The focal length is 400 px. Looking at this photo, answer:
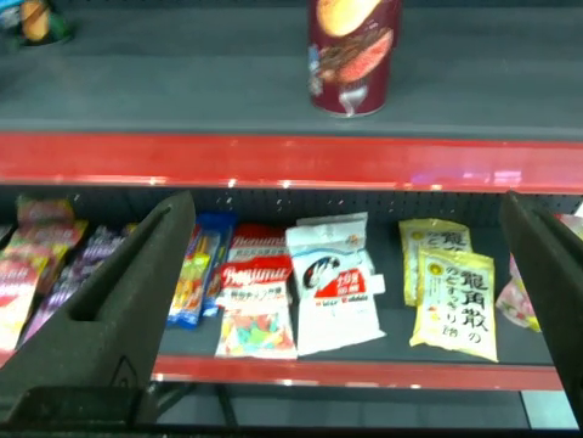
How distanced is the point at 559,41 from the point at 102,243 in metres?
0.788

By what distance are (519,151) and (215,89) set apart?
0.863ft

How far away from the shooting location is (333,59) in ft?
0.957

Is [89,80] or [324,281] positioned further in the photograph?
[324,281]

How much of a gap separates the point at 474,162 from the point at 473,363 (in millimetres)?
411

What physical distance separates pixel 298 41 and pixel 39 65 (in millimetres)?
272

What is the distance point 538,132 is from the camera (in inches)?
11.71

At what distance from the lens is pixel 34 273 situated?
0.713 metres

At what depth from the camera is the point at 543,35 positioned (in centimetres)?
42.9

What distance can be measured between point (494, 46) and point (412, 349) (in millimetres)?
437

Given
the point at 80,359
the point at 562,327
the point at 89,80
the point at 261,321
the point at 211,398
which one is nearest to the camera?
the point at 80,359

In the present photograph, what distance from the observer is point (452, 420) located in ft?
2.943

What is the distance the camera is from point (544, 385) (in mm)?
603

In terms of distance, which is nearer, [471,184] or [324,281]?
[471,184]

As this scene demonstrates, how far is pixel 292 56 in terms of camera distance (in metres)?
0.411

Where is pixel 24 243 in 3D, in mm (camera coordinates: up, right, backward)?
(-48, -504, -774)

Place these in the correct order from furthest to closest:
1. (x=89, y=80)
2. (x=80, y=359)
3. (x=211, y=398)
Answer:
(x=211, y=398) → (x=89, y=80) → (x=80, y=359)

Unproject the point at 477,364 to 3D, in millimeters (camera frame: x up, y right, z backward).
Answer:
(-223, 285, -588)

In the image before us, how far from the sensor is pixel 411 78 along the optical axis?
363 millimetres

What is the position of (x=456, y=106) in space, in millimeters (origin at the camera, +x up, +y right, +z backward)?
(95, 139, -327)

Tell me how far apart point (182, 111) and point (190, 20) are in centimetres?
23.3

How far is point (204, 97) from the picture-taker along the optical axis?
0.353 m

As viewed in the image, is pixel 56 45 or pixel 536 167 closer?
pixel 536 167
